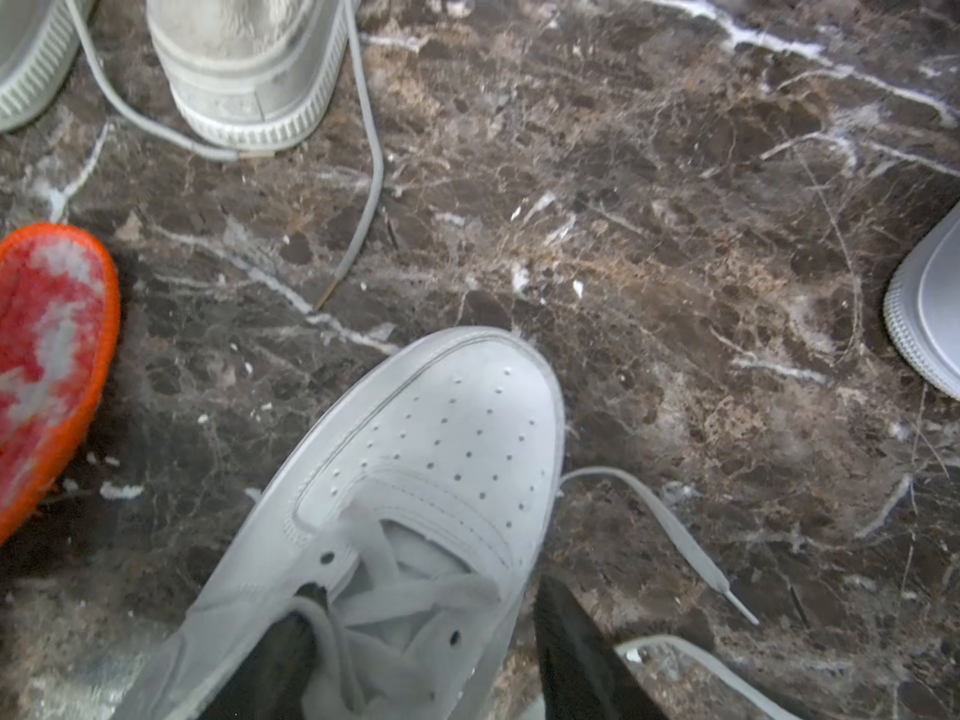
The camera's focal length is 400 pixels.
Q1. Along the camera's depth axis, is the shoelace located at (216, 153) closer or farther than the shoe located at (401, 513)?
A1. farther

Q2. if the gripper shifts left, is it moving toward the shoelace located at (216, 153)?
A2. yes

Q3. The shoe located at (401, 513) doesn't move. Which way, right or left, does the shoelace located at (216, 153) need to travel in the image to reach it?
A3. right

